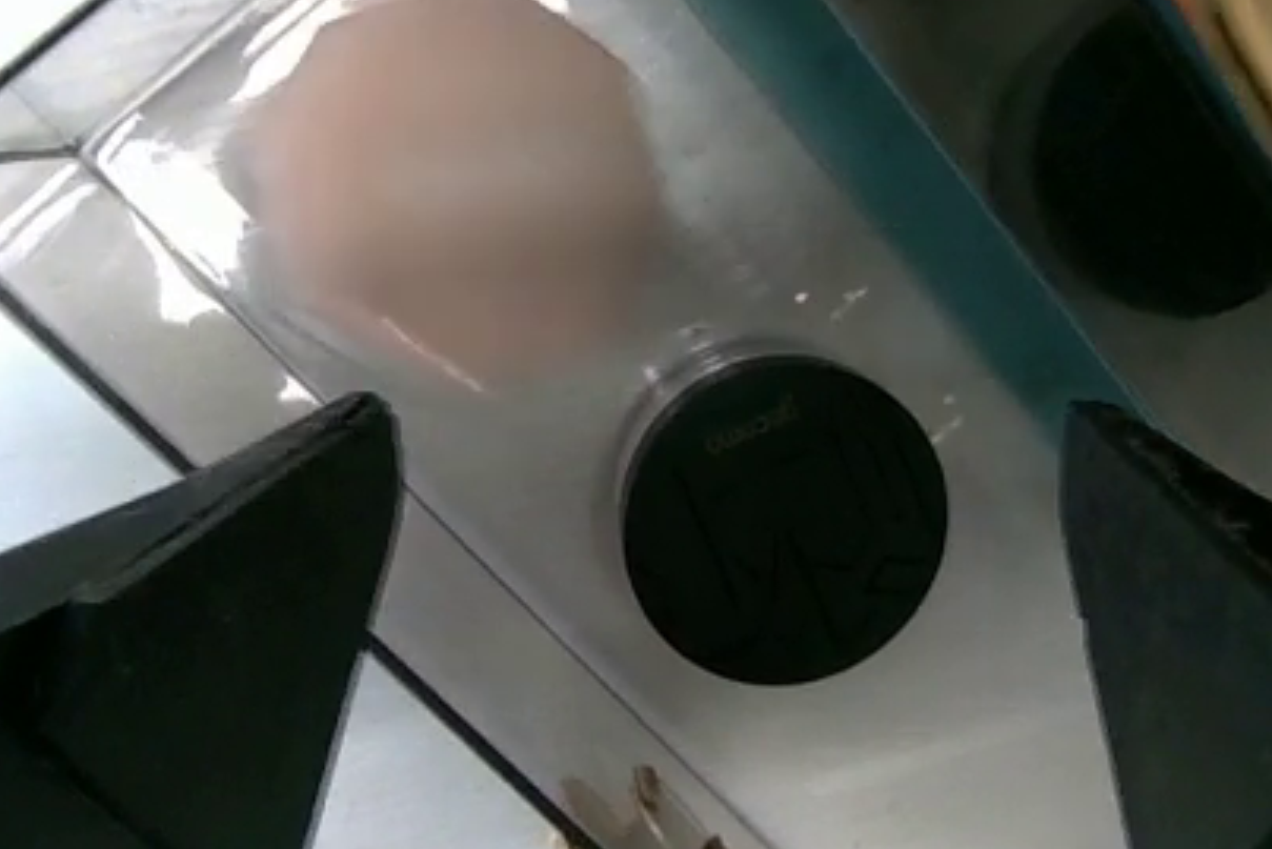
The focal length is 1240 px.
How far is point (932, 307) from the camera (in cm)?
26.6
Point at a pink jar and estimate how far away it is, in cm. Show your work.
Pixel: (440, 178)
Endpoints: (285, 84), (646, 264)
Apparent size = √((646 − 285)² + (264 − 84)²) = 403 px
Physical size ≈ 7.7 cm
Distance = focal length × physical size / apparent size = 1240 × 7.7 / 403 = 23.7 cm
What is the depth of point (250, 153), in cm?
23.2
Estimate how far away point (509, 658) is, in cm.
25.5
